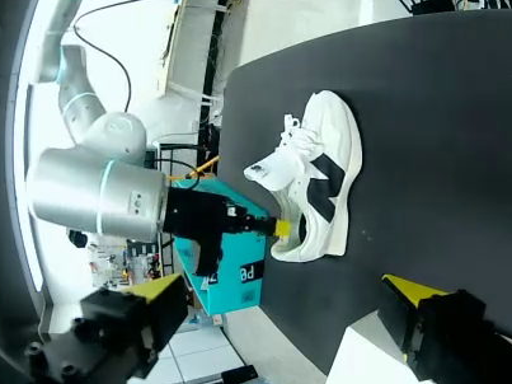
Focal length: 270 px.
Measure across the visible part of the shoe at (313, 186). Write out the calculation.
Real size ≈ 25.6 cm
Edge pixels: (289, 115), (337, 256)
Size in pixels = √((337 - 289)² + (256 - 115)²) = 149 px
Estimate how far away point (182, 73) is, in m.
3.099
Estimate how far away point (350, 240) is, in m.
0.443
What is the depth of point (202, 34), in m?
3.086
